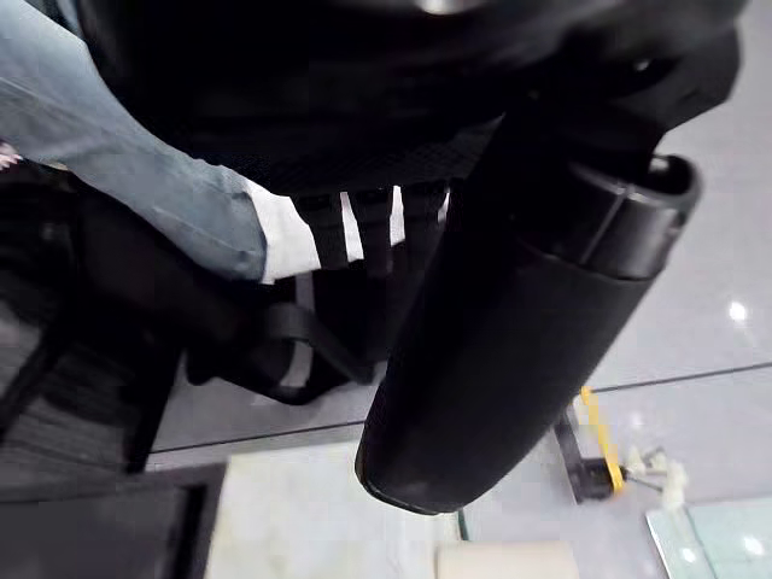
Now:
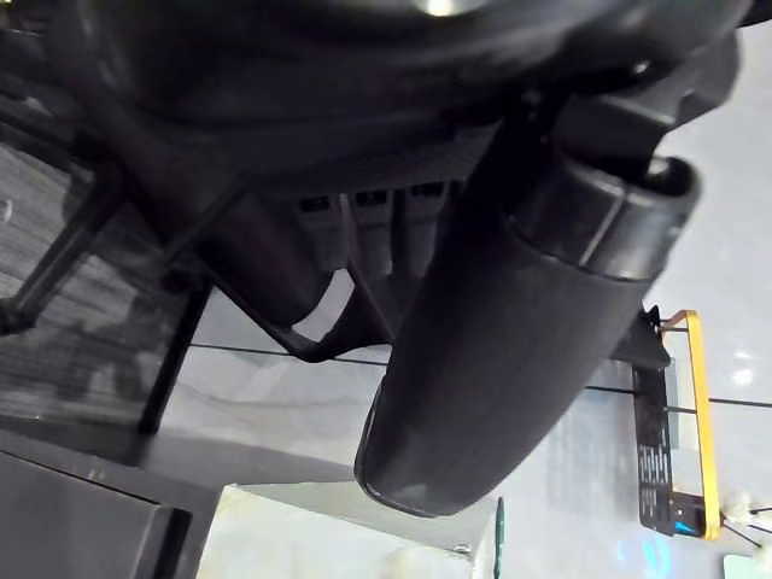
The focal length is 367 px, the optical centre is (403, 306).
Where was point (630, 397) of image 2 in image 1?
hidden
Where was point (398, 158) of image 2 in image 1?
on the gripper
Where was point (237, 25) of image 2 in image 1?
on the gripper
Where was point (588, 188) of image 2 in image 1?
on the gripper
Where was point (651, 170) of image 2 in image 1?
on the gripper
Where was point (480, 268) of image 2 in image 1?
on the gripper
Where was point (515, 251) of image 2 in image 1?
on the gripper
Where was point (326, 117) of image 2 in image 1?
on the gripper
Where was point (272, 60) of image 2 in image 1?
on the gripper
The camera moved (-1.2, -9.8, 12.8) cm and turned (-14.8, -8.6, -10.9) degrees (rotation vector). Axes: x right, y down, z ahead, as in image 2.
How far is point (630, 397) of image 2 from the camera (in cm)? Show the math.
Same point in image 1: hidden, so can't triangulate
Depth ≈ 65.0 cm
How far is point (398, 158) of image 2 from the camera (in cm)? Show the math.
Same point in image 1: it moves with the camera, so can't triangulate
Depth ≈ 7.0 cm
